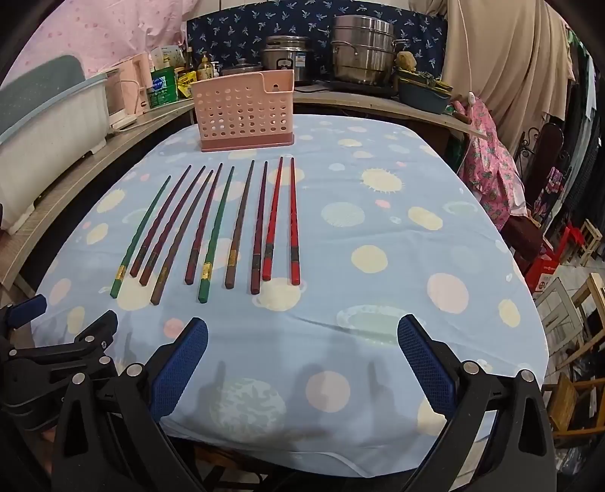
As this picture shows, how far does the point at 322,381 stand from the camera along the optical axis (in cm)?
14.3

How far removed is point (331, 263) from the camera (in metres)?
0.215

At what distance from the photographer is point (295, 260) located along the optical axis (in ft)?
0.700

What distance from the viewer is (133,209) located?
0.922 ft

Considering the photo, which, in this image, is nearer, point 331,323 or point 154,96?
point 331,323

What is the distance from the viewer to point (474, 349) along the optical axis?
0.485 ft

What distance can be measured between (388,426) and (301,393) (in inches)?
2.53

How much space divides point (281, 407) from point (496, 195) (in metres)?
1.110

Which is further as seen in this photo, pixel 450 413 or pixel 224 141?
pixel 224 141

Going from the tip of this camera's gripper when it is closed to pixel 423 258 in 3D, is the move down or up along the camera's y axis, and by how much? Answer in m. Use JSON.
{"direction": "up", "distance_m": 0.032}

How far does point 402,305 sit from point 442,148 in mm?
935

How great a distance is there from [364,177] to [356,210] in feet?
0.285

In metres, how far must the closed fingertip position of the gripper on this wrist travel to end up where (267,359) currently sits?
0.052

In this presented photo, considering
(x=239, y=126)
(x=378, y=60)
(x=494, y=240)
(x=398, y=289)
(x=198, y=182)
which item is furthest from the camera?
(x=378, y=60)

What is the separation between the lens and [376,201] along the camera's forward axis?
11.11 inches

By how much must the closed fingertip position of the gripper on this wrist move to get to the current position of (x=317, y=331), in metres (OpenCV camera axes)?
(0.009, 0.021, 0.039)

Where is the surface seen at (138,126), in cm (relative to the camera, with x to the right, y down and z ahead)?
(-44.1, -33.9, 43.6)

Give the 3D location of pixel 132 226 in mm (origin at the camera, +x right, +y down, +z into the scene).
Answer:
(-233, -38, 254)

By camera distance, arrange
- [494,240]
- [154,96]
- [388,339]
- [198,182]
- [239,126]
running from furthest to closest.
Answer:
[154,96]
[239,126]
[198,182]
[494,240]
[388,339]

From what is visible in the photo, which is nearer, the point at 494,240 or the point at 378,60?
the point at 494,240

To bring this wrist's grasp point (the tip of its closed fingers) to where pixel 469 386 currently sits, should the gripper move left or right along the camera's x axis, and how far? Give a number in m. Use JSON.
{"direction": "right", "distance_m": 0.054}

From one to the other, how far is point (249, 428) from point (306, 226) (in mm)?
197

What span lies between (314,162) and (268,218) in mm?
150

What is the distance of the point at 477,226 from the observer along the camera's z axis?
0.841 ft

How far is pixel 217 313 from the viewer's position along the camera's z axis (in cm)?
17.8

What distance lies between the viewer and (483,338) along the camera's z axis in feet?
0.502

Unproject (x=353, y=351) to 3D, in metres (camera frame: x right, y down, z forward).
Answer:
(0.036, 0.070, 0.157)
